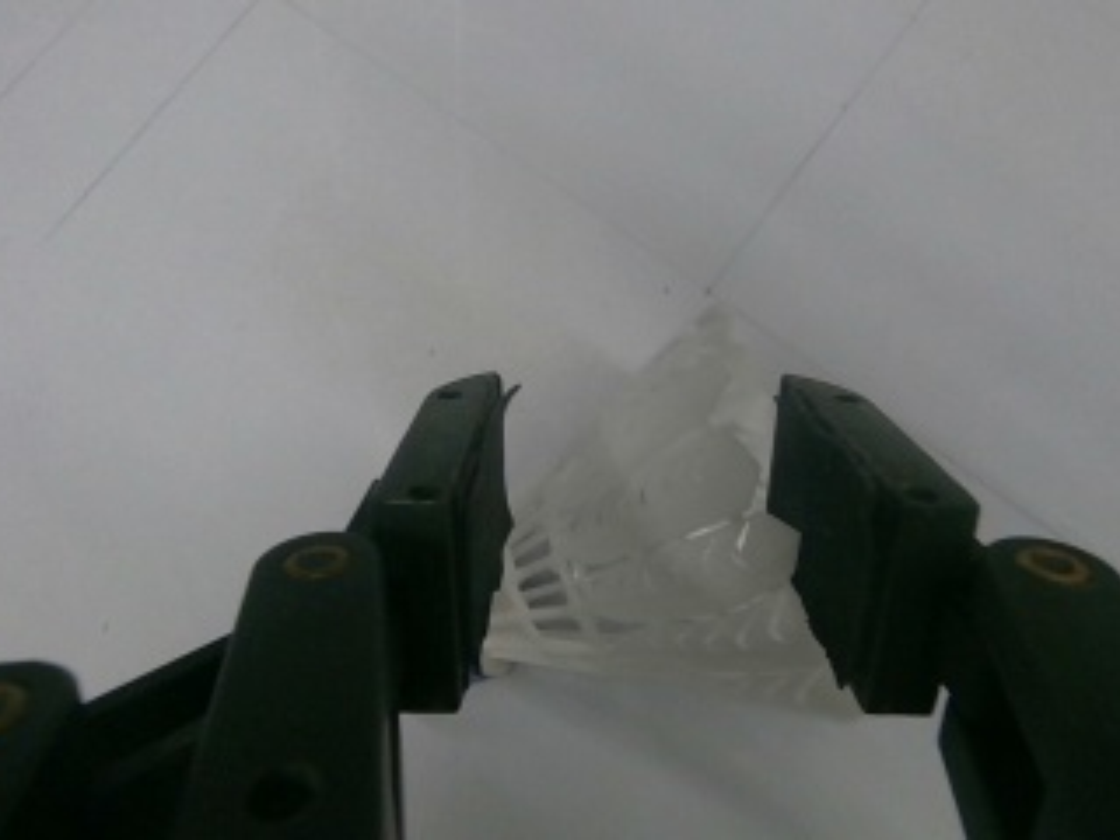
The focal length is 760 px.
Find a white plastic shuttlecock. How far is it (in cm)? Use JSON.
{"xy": [649, 554], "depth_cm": 13.2}
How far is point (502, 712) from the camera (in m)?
0.142
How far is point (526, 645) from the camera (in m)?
0.132
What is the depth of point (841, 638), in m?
0.084
